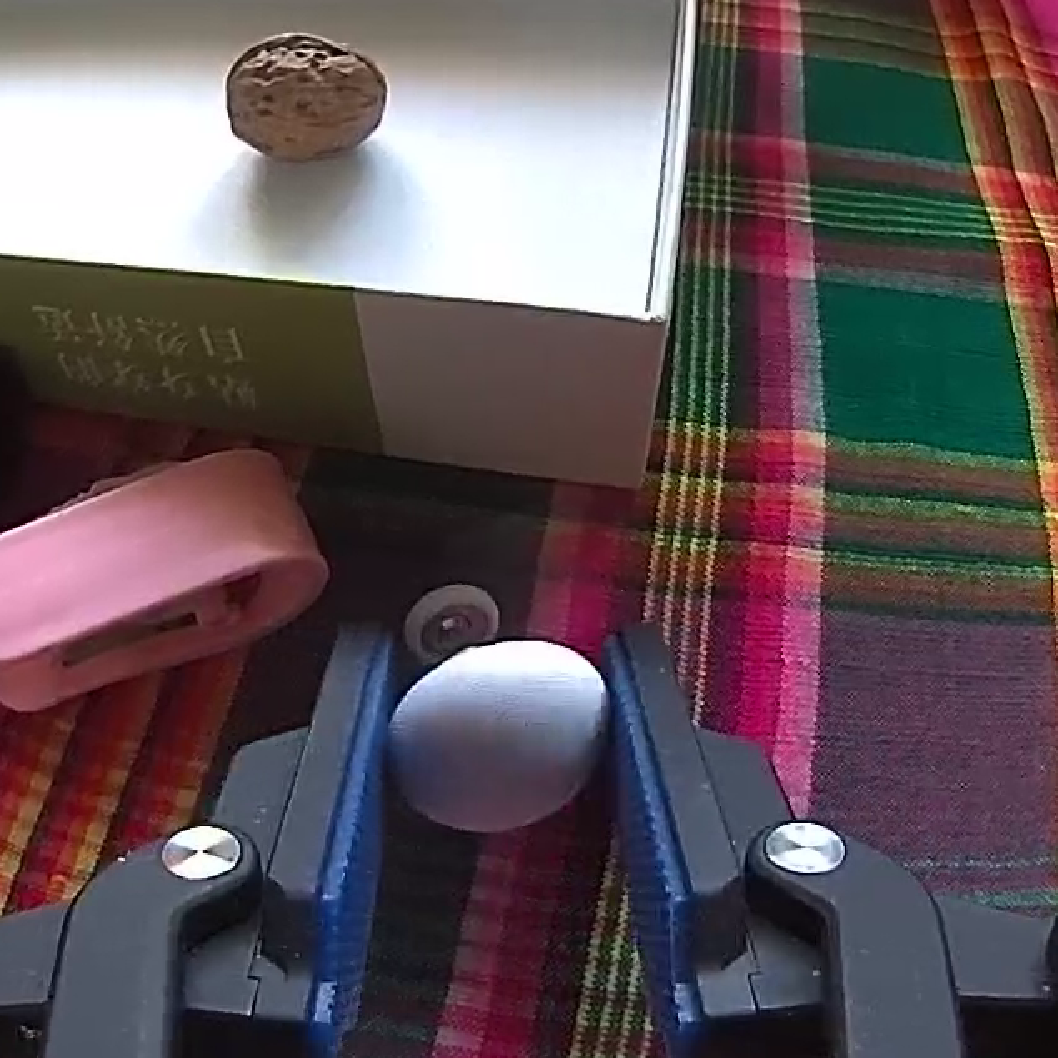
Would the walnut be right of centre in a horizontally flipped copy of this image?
yes

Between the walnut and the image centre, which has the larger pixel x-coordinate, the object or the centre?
the centre

